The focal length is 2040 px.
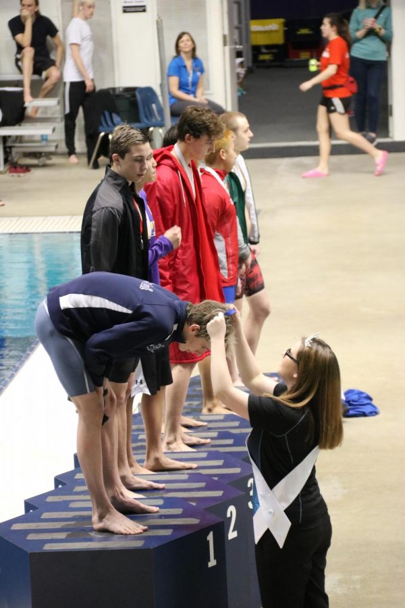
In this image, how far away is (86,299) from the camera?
6809 millimetres

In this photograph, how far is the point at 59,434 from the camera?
11.4m

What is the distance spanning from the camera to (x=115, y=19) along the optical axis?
92.9ft

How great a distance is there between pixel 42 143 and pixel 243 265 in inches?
696

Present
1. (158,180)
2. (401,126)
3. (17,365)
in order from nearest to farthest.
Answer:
1. (158,180)
2. (17,365)
3. (401,126)

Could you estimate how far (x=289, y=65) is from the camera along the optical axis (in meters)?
48.9

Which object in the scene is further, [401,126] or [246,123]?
[401,126]

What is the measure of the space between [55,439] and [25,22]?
1645 cm

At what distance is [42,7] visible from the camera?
93.1ft

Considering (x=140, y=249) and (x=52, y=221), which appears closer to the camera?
(x=140, y=249)

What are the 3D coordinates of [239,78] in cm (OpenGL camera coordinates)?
(71, 426, -3844)

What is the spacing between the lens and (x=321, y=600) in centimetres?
663

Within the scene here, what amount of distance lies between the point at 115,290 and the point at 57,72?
2126 centimetres

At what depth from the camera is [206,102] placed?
87.4 ft

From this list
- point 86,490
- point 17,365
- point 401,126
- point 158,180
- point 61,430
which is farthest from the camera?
point 401,126

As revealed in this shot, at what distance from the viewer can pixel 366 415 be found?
37.4 feet

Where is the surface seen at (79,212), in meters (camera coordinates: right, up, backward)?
(-1.37, 1.02, -22.69)

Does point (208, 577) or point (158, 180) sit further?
point (158, 180)

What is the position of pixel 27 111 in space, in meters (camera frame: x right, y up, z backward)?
(-2.45, 2.70, -28.48)

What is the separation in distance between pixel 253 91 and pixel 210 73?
37.3ft

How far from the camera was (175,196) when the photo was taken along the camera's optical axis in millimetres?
9312

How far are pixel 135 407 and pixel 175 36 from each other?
17.0m

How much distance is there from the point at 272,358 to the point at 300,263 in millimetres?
4883
